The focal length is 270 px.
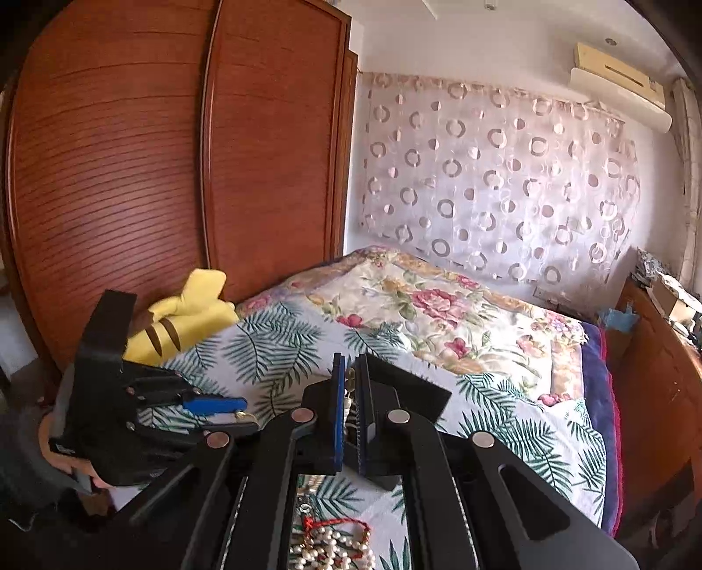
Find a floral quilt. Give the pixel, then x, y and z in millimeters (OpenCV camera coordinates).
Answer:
(439, 307), at (395, 51, 1145)

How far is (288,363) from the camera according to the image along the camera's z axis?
407mm

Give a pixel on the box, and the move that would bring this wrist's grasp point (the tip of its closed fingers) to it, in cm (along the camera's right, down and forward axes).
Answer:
(413,390), offset (8.0, 8.4, 19.4)

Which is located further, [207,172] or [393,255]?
[393,255]

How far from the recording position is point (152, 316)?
1.706 feet

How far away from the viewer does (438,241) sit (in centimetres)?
208.1

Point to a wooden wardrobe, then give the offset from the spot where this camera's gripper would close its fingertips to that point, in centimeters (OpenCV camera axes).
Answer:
(175, 176), offset (-57.1, -42.9, 55.6)

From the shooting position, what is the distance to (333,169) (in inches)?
50.66

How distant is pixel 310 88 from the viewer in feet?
3.097

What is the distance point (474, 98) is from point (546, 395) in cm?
196.2

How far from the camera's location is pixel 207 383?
13.76 inches

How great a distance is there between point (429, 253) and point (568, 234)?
1.173 metres

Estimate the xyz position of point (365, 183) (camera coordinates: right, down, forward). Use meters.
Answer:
(0.138, -0.986, 2.228)

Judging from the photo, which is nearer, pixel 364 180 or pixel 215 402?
pixel 215 402

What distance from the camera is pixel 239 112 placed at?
2.432 feet

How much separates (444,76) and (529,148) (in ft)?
2.805

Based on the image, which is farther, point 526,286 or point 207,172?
point 526,286

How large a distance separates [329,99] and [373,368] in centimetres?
127.9

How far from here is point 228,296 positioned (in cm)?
101.8

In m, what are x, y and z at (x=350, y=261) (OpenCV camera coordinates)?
(0.006, -0.185, 1.429)
